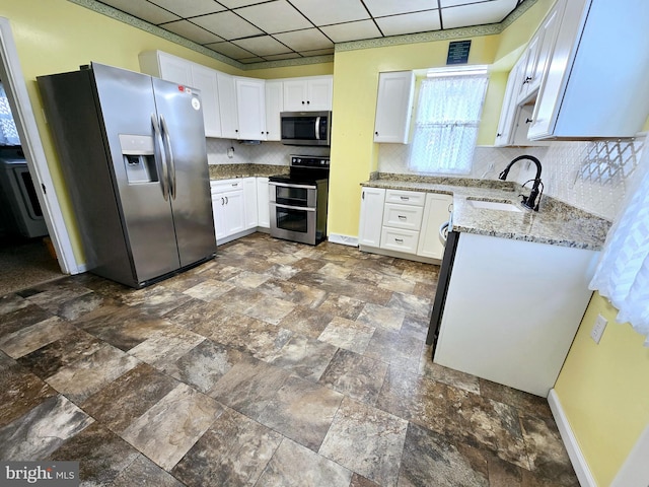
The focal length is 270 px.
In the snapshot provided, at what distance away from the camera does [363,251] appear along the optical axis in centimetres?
381

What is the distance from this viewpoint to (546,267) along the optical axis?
4.71 feet

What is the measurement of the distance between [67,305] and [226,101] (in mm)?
3022

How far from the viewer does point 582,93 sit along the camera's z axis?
1.23 metres

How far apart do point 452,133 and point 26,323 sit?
4.52 metres

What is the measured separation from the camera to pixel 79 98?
85.1 inches

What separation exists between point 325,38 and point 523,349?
3.70 meters

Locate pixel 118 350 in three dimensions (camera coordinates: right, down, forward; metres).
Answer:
(-1.38, 0.71, 1.82)

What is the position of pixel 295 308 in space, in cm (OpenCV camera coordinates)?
(-25, 57, 239)

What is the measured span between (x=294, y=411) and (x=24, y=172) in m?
4.51

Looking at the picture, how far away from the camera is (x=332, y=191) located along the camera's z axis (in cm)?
391

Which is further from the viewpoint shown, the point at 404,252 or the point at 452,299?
the point at 404,252

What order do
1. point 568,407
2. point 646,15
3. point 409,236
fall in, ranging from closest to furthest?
point 646,15 < point 568,407 < point 409,236

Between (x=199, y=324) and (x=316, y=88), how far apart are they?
3.30 metres

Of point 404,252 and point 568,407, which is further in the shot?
point 404,252

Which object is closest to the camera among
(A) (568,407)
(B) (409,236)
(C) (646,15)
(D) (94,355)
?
(C) (646,15)

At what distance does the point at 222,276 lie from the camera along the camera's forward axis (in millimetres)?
2941

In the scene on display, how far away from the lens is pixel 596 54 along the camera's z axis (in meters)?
1.18

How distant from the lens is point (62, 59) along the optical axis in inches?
97.0

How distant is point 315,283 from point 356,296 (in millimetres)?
469

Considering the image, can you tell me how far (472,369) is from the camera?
5.72 ft

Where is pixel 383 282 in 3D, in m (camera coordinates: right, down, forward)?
(0.63, 0.42, 2.91)

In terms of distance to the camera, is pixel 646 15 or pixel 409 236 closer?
pixel 646 15
